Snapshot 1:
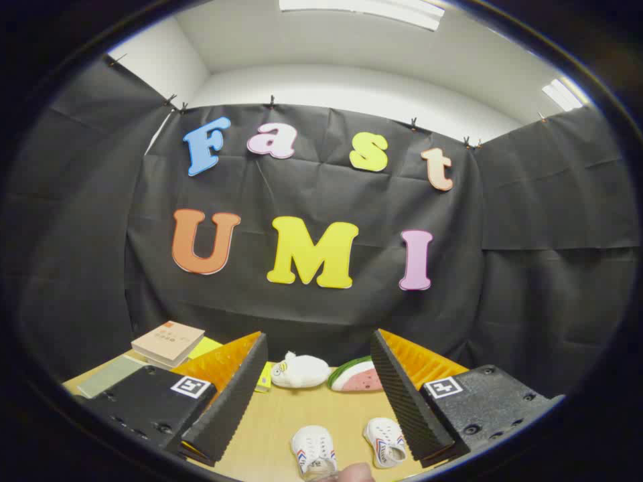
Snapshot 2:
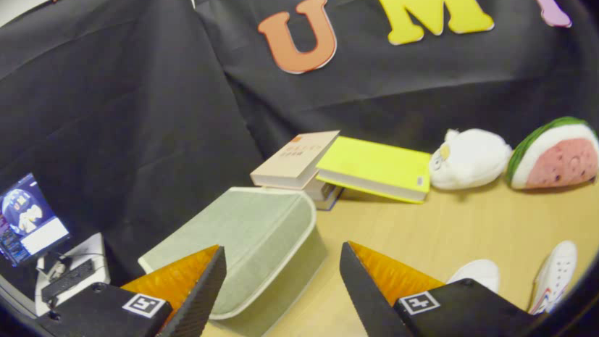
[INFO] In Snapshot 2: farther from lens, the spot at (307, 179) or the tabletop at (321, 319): spot at (307, 179)
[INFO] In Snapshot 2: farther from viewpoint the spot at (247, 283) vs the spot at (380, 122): spot at (380, 122)
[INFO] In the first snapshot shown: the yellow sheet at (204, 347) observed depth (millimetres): 524
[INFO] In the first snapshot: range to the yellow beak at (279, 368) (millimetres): 541
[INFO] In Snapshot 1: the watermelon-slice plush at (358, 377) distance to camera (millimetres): 507
